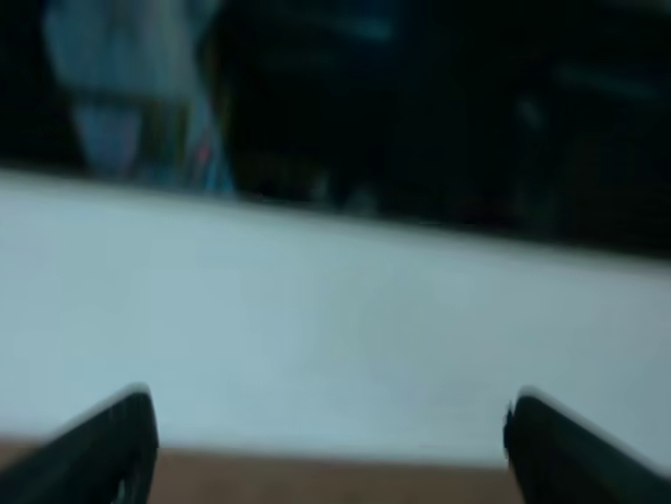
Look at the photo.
pixel (49, 342) vs pixel (519, 389), which is further away
Return JSON.
=> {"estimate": "pixel (519, 389)"}
Find the distance between pixel (311, 214) and the camera. I need it in millimetres. Return JSON.
=> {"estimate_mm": 685}
What's the spatial distance between pixel (49, 342) and pixel (371, 373) (millimetres)? Return JSON.
=> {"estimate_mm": 471}
How far does pixel (371, 373) lie from the point of view of this shot (millimetres)? Return JSON.
=> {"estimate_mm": 706}
